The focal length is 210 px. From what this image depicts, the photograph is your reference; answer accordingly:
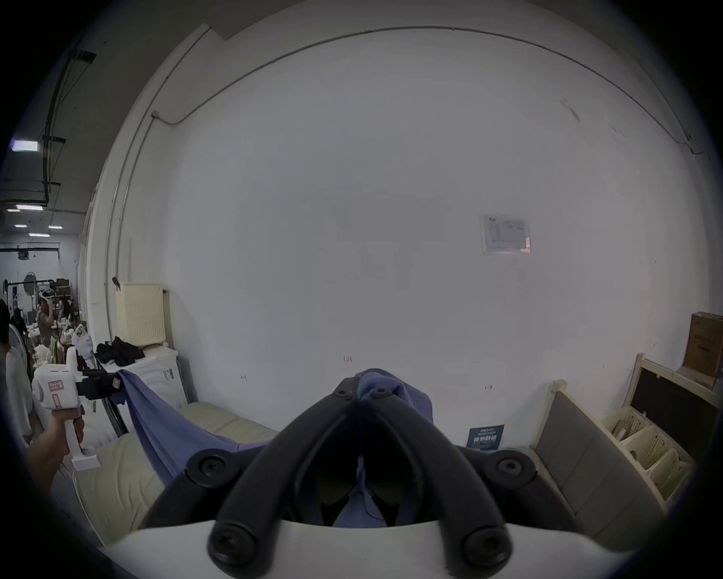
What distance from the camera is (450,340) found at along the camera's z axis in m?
0.77

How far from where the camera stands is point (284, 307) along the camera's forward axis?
94.4 cm

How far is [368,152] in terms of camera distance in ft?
2.69

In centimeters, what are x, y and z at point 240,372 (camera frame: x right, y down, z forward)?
(-69.4, 47.1, 103.9)

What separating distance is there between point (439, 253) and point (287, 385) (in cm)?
92.4

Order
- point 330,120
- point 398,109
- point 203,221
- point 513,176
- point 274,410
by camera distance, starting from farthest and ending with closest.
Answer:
point 203,221 > point 274,410 > point 330,120 > point 398,109 > point 513,176

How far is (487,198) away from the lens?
70.6 centimetres

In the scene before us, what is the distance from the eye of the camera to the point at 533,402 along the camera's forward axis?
670 millimetres

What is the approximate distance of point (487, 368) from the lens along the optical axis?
0.73 metres

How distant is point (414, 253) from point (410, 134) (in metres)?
0.55

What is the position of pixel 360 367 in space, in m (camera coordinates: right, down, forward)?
(-0.007, 0.326, 0.862)

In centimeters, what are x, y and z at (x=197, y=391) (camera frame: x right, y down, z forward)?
(-124.6, 77.6, 118.9)

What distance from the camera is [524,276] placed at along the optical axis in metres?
0.69

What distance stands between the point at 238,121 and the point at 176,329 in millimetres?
1595

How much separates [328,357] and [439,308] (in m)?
0.51

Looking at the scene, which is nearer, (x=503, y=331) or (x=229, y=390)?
(x=503, y=331)

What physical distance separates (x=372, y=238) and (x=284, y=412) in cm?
98.5

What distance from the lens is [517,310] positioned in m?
0.70

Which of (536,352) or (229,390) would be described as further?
(229,390)

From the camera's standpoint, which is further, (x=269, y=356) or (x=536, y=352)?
(x=269, y=356)

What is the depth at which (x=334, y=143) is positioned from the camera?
0.86 m

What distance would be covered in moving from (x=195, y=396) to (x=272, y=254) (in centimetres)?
136.5

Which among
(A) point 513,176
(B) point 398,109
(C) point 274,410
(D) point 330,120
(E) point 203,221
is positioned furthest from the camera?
(E) point 203,221
